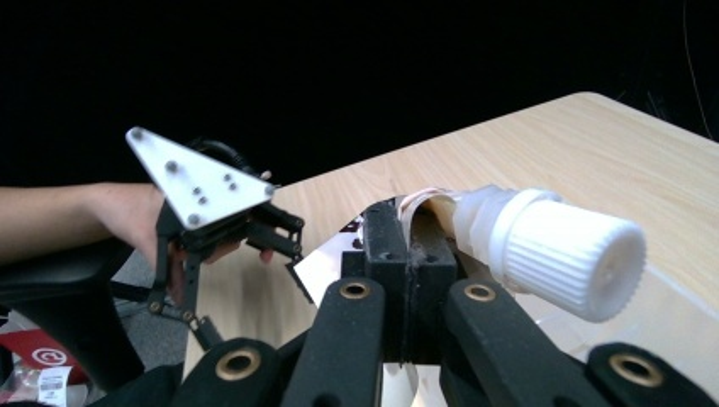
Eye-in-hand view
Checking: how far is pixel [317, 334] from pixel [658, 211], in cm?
About 42.0 centimeters, straight-line.
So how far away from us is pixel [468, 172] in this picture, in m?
Estimated at 0.461 meters.
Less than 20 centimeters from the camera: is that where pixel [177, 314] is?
No.
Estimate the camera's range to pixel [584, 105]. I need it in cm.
Roughly 53.4 centimeters from the viewpoint.
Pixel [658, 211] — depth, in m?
Roughly 0.354 meters.
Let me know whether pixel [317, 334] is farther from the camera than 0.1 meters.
No.
